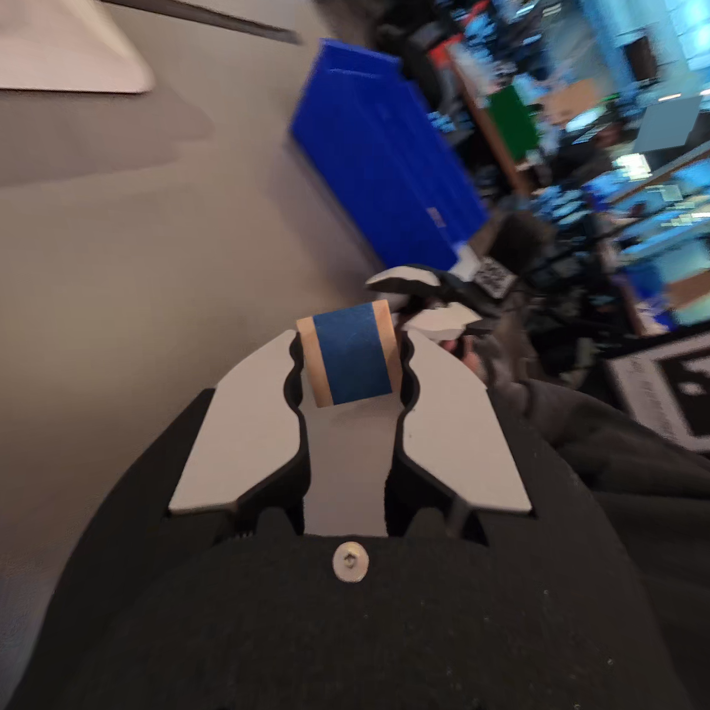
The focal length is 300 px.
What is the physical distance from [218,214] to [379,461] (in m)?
0.293

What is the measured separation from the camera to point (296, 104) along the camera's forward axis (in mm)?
425

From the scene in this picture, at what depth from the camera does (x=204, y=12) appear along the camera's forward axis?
14.27 inches

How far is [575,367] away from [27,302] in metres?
3.269

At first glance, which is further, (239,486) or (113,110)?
(113,110)

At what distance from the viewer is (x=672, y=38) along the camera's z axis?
12.597ft

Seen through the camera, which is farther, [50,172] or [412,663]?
[50,172]

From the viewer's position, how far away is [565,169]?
9.488 feet

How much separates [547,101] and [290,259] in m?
2.658

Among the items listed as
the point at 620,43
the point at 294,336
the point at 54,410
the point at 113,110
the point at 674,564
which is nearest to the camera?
the point at 294,336

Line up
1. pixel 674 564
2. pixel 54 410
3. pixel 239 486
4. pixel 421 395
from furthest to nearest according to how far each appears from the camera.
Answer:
1. pixel 674 564
2. pixel 54 410
3. pixel 421 395
4. pixel 239 486

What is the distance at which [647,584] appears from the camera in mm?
271

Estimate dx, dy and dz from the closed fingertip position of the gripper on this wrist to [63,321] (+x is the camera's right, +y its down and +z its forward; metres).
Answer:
(-0.181, -0.012, 0.043)

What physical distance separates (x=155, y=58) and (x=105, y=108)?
0.101 metres

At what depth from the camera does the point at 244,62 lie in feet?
1.249

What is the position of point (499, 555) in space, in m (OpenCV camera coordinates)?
(0.026, 0.036, 0.053)

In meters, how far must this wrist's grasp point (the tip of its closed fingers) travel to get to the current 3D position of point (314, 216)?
0.287

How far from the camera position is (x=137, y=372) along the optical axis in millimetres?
203

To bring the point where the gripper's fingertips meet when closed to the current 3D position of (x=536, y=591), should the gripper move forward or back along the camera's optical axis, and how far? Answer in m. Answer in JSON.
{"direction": "back", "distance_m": 0.097}

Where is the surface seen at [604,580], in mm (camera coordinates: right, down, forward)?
(42, 38, 50)

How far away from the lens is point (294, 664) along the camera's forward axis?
39mm

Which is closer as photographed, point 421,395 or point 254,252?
point 421,395

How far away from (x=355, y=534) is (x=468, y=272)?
1.807ft

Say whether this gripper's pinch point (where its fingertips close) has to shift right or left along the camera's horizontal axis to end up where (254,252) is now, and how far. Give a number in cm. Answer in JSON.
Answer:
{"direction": "left", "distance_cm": 9.9}

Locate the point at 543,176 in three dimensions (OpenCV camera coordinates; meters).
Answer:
(0.929, -0.878, 1.469)

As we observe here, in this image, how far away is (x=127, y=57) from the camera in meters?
0.271

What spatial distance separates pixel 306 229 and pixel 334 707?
1.242ft
